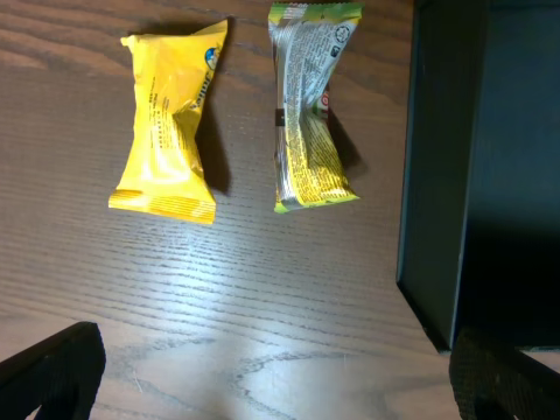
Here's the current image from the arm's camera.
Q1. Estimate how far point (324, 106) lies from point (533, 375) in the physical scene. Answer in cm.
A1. 19.0 cm

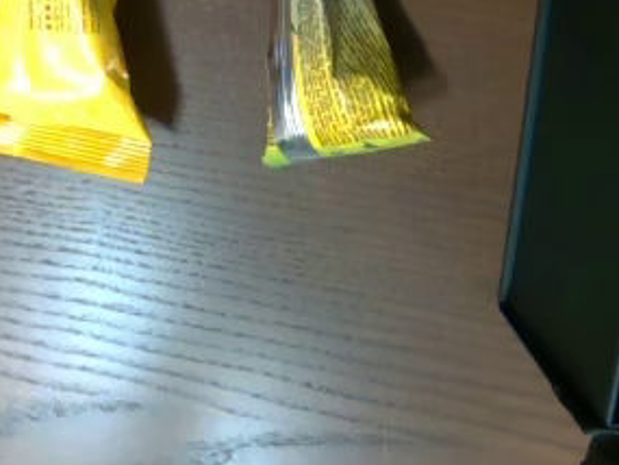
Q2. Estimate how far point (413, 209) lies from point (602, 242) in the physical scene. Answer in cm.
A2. 7.1 cm

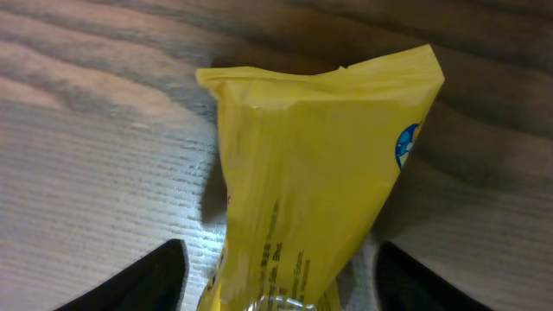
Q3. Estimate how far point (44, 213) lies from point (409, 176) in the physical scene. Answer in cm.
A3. 14.5 cm

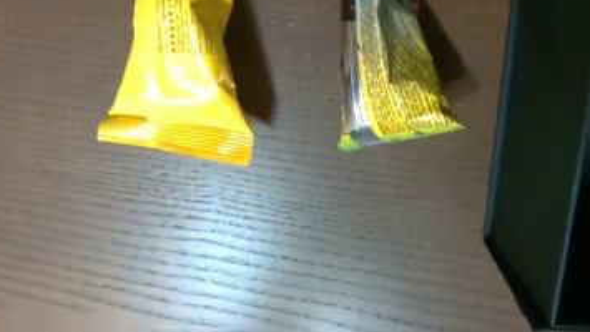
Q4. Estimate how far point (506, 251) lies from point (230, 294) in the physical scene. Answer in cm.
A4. 13.7 cm

